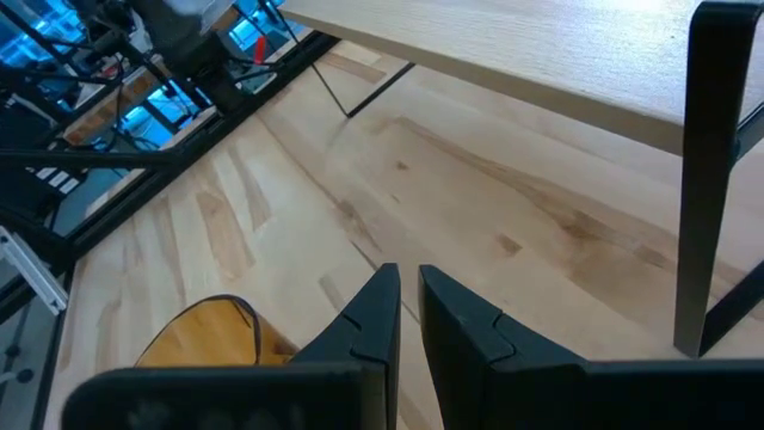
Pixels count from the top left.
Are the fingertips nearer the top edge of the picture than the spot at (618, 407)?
Yes.
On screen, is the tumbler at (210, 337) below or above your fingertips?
The tumbler at (210, 337) appears below the fingertips in the image.
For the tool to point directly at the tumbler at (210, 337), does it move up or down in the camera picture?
Down.
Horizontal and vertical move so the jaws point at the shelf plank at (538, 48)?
I'd say 1.9 inches right and 2.5 inches up.
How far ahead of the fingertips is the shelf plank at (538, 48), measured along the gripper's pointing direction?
2.5 inches more.
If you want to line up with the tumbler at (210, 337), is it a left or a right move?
From what I can see, left.
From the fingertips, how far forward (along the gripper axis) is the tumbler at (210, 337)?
Around 3.0 inches to go.
